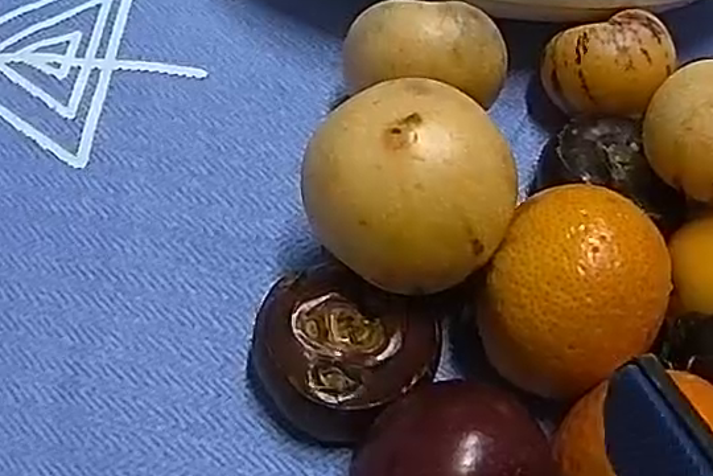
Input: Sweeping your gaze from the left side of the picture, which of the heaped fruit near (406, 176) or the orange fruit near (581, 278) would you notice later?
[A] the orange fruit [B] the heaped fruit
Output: A
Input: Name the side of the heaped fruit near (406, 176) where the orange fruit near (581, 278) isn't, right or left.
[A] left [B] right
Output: A
